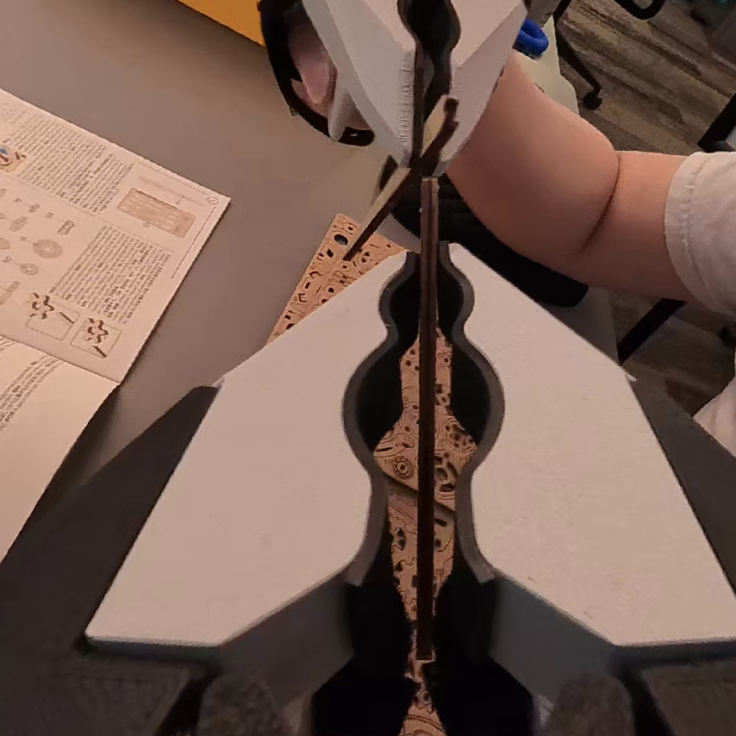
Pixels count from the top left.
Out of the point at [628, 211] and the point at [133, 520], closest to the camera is the point at [133, 520].
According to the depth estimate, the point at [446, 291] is 12 centimeters from the camera.
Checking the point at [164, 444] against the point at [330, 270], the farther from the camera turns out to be the point at [330, 270].
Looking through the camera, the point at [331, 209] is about 48 centimeters away.
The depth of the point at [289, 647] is 7 centimeters.
